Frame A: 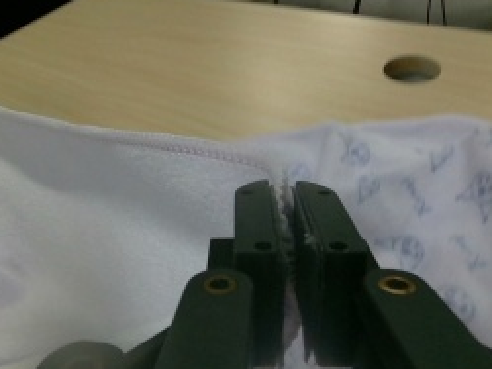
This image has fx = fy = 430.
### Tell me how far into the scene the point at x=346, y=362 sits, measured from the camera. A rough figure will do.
About 8cm.

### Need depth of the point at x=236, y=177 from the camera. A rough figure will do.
About 15cm.

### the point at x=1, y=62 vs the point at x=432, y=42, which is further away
I'd go with the point at x=1, y=62.

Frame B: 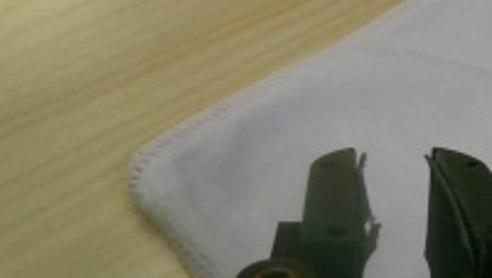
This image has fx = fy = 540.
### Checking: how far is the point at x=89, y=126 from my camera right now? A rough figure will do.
Maybe 17cm.

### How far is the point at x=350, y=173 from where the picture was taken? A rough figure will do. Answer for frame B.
I'd estimate 10cm.

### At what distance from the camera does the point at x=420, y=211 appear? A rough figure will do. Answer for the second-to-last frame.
The depth is 26cm.

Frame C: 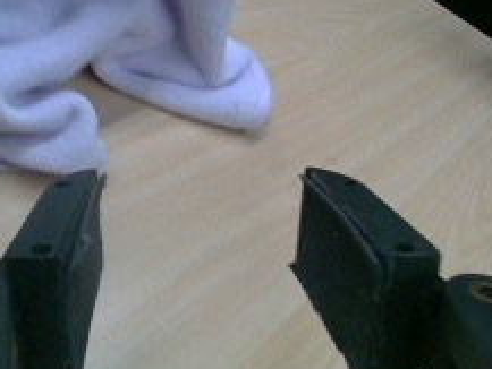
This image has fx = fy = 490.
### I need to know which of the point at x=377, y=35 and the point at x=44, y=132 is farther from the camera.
The more distant is the point at x=377, y=35.

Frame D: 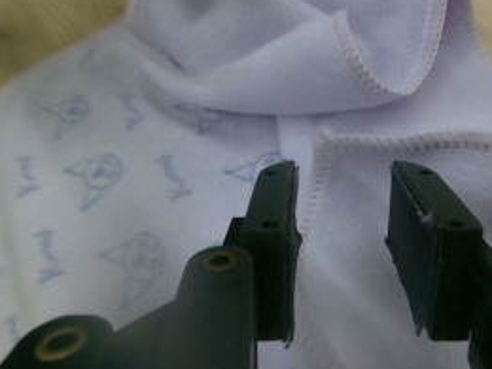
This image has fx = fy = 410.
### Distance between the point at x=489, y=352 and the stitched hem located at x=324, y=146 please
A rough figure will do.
Best guess: 10cm.

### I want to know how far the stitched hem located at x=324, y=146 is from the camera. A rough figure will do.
Estimated at 15cm.

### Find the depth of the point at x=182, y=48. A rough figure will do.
It's about 21cm away.

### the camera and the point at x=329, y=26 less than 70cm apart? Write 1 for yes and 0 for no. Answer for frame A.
1

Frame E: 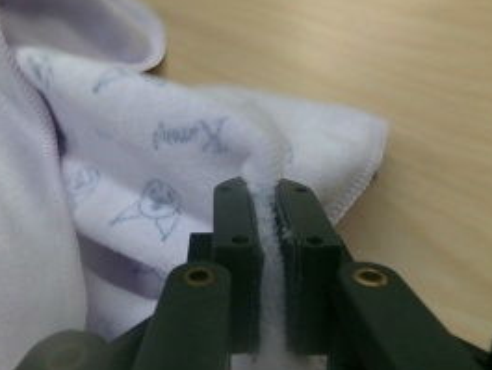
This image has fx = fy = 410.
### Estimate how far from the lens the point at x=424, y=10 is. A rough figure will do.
It's roughly 28cm from the lens.

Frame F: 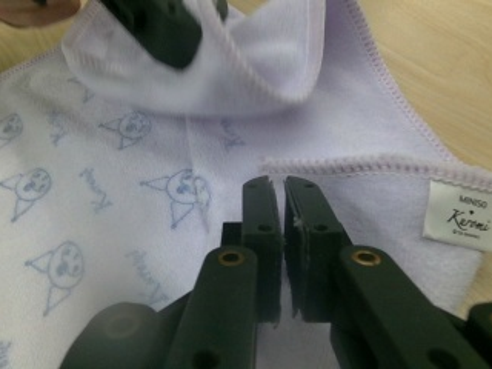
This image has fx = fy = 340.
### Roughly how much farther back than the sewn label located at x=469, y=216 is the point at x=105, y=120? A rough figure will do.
The point at x=105, y=120 is 7cm farther back.

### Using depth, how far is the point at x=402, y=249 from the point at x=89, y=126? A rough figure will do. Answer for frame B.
Best guess: 10cm.

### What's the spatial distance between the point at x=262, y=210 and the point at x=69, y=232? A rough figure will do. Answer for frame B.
Close to 5cm.

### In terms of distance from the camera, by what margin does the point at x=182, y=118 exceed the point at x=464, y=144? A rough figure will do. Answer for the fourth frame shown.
Just about 8cm.

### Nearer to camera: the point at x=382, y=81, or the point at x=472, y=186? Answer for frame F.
Pretty sure it's the point at x=472, y=186.

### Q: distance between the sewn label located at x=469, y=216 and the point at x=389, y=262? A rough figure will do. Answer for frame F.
About 5cm apart.

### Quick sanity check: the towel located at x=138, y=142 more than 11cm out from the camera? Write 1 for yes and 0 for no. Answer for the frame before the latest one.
1

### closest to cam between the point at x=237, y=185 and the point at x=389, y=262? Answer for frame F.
The point at x=389, y=262, it seems.

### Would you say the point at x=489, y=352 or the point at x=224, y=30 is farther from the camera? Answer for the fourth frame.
The point at x=224, y=30 is the farther one.

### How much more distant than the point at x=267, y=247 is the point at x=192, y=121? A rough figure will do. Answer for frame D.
12cm, approximately.

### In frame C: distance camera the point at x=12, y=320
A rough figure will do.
Somewhere near 6cm.

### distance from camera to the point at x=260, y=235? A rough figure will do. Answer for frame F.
8cm from the camera.

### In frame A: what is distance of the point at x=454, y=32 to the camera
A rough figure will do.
It's about 42cm away.

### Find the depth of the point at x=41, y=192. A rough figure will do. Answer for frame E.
Somewhere near 18cm.

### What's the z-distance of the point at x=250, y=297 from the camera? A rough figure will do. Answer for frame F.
Its depth is about 6cm.

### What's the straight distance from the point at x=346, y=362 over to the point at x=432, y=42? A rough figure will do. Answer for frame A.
approx 41cm

